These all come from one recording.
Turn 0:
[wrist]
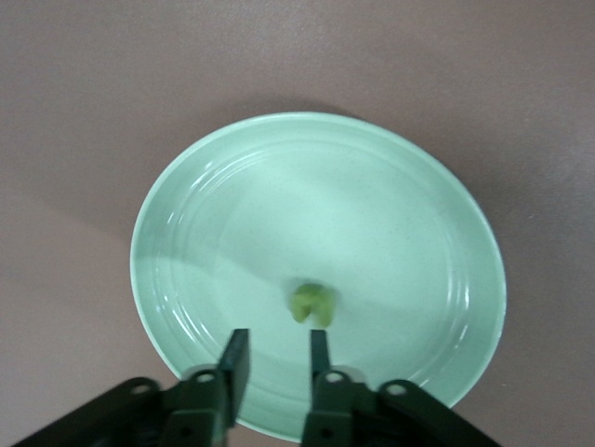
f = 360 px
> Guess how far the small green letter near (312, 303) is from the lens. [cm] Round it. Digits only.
20
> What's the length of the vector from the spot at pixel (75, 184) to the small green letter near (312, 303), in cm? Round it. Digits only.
16
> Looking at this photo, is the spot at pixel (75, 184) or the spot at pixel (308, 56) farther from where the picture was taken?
spot at pixel (75, 184)
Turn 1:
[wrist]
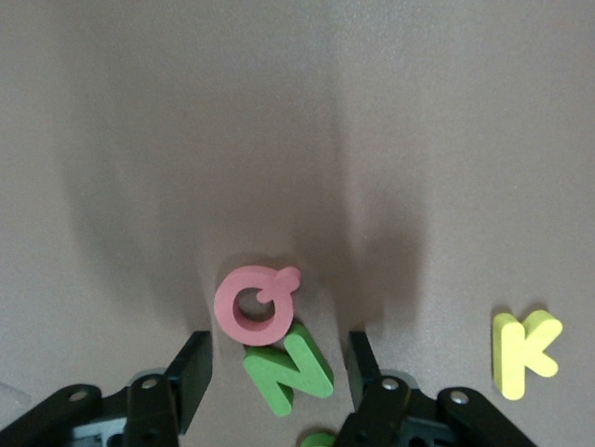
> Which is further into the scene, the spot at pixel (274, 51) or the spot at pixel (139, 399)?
spot at pixel (274, 51)
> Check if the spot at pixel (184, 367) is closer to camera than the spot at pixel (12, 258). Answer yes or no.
yes
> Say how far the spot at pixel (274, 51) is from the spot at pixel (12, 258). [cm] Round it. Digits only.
15
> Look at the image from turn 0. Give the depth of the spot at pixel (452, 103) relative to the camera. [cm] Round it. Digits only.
17
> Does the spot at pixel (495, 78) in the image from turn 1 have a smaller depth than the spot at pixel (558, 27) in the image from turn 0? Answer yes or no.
yes
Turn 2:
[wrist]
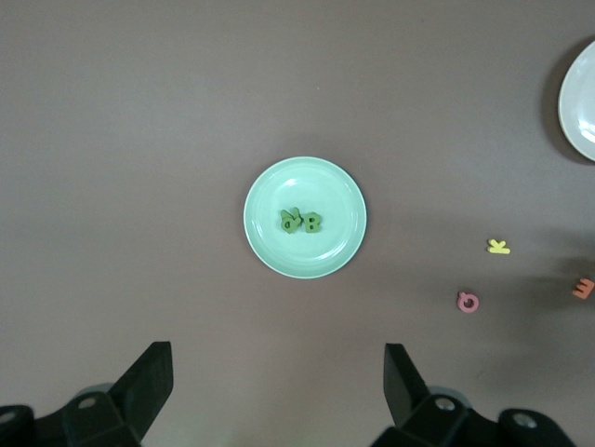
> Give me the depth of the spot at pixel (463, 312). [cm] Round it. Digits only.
62
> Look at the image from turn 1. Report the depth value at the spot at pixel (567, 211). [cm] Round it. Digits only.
13
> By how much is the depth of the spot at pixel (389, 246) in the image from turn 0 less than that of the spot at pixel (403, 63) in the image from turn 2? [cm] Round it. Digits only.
37
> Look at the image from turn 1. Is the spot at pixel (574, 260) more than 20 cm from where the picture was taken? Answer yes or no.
no
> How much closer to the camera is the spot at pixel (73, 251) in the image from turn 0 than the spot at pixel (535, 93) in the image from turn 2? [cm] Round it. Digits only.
32
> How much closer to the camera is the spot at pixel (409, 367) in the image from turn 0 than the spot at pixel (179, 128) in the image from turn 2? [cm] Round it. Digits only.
38
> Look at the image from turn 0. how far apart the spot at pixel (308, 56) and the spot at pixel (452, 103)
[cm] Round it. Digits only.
7
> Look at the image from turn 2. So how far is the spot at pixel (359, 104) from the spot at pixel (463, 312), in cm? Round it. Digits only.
40
